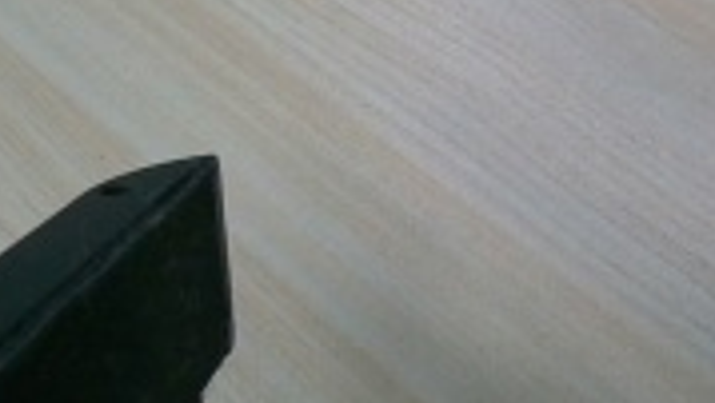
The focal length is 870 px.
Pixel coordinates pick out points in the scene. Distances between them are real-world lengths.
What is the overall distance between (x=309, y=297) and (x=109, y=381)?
6.6cm

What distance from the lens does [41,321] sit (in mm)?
69

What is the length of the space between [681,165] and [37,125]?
0.376 feet

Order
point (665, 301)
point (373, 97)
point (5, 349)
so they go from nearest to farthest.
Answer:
point (5, 349)
point (665, 301)
point (373, 97)

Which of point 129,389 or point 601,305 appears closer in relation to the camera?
point 129,389

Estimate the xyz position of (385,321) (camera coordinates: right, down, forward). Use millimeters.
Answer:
(5, 18, 137)

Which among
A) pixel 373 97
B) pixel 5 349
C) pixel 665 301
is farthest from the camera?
pixel 373 97

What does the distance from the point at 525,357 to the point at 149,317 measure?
0.064 meters

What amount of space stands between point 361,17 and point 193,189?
0.270 ft

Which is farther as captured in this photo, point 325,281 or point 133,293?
point 325,281

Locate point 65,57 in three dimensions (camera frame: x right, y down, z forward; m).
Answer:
(-0.053, -0.028, 0.176)

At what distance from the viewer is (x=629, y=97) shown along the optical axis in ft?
0.463

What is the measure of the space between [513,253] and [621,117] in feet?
0.097

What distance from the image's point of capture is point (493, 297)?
134 millimetres

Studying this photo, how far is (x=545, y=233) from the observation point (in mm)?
136

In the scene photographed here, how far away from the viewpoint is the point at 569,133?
0.141 meters

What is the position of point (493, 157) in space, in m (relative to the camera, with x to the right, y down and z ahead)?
(0.023, -0.007, 0.143)

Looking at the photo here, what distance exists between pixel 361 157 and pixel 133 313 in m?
0.075

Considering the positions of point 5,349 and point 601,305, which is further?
point 601,305

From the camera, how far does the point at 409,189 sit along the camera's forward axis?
14.5cm

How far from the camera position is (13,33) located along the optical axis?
0.182 metres

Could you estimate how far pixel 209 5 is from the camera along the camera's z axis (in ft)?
0.568

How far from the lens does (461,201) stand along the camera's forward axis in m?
0.142
